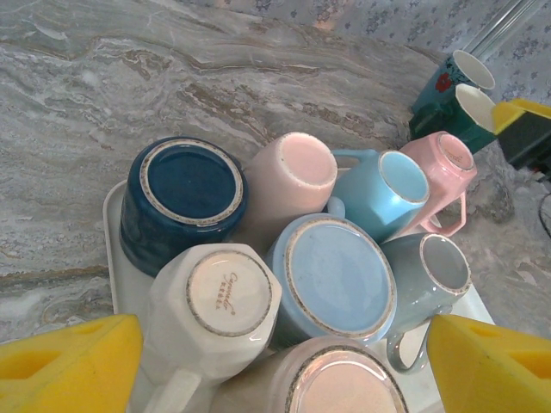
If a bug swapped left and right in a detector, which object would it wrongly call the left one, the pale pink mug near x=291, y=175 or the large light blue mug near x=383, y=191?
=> The large light blue mug
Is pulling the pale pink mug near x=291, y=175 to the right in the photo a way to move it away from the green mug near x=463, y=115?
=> No
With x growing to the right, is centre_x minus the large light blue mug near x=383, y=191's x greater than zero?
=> No
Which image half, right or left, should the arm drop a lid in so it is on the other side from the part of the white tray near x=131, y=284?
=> Right
